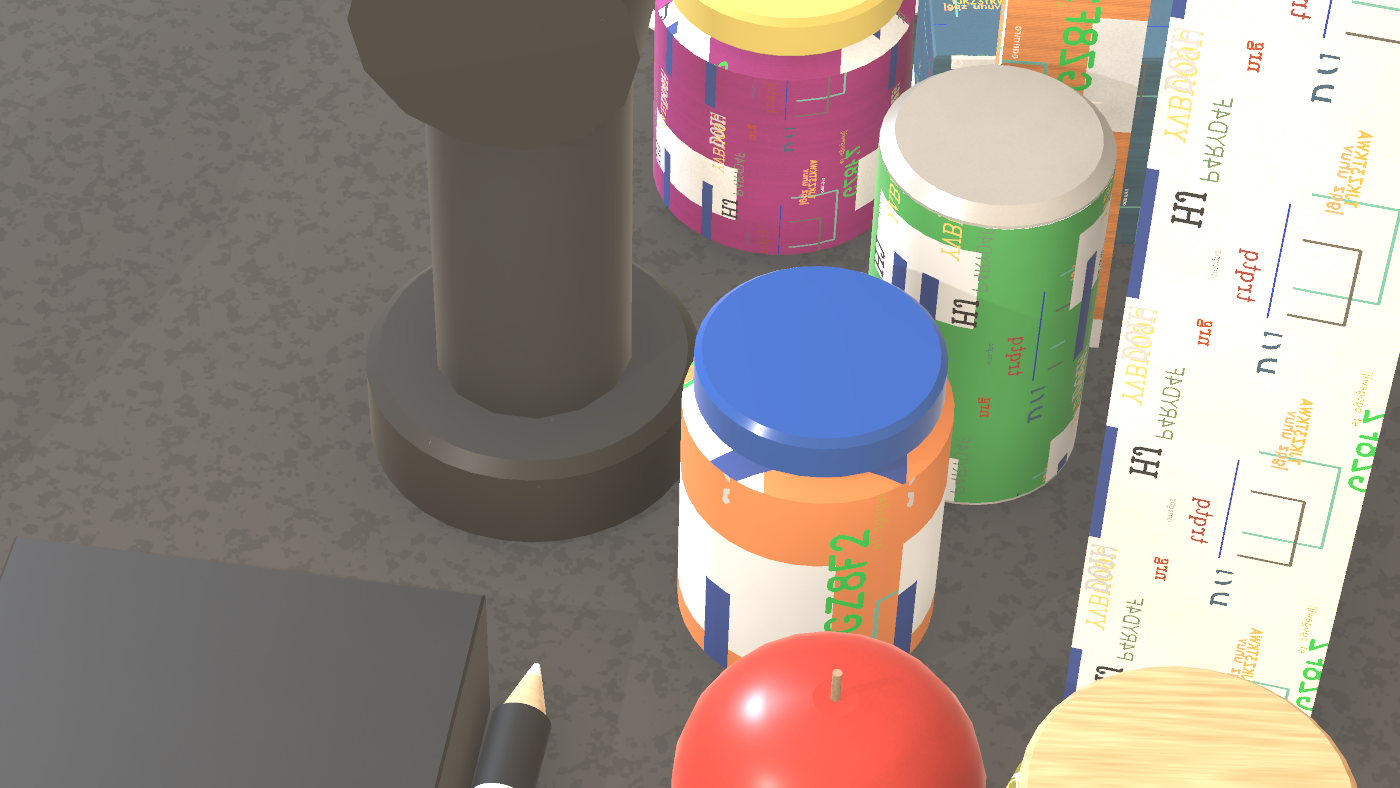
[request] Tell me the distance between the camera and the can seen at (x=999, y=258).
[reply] 93.1 centimeters
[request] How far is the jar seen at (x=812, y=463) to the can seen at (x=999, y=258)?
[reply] 8.8 centimeters
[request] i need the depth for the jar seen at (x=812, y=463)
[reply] 88.8 centimeters
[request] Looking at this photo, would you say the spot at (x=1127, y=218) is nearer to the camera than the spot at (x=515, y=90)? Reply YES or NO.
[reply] NO
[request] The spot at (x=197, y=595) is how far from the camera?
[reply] 91.5 centimeters
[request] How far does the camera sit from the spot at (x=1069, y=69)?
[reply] 97.4 centimeters
